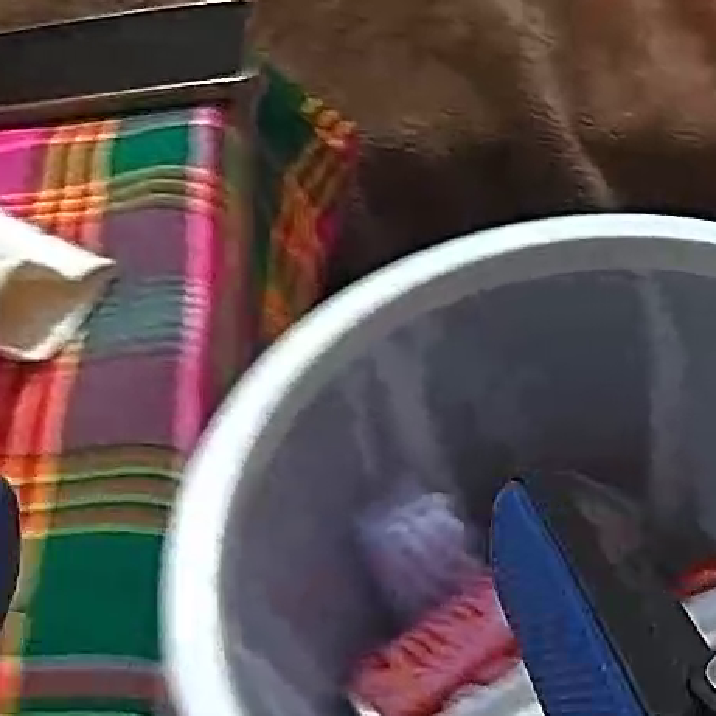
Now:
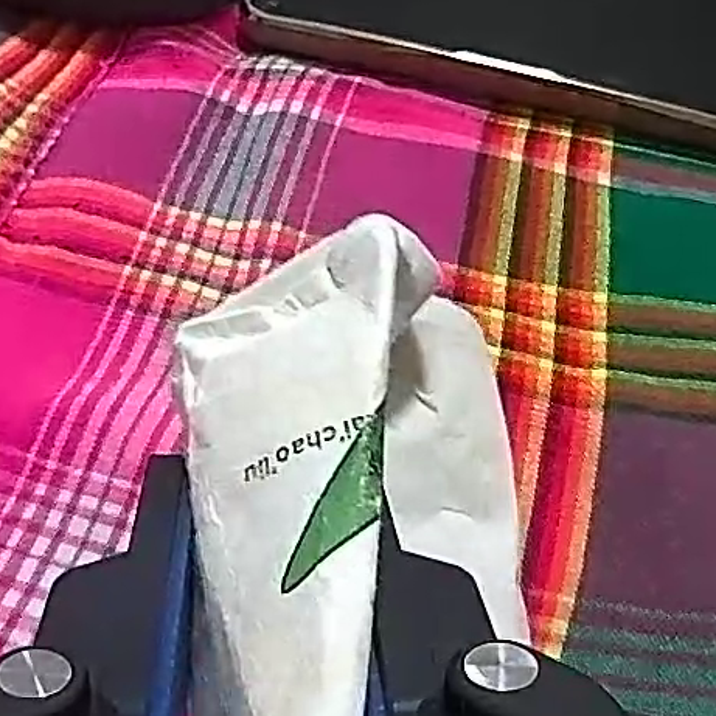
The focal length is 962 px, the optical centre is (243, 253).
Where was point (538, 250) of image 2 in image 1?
[67, 175]
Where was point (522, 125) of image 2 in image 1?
[65, 127]
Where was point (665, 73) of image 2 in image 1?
[139, 75]
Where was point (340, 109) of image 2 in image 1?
out of view
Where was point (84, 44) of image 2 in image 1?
out of view
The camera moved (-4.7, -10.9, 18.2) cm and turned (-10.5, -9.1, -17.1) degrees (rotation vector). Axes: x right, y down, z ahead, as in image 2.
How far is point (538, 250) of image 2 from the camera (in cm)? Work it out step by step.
In image 1: (67, 175)
Lens distortion: too large to triangulate
Depth ~ 18.7 cm
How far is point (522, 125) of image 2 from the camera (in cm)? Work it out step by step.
In image 1: (65, 127)
Lens distortion: too large to triangulate
Depth ~ 21.3 cm
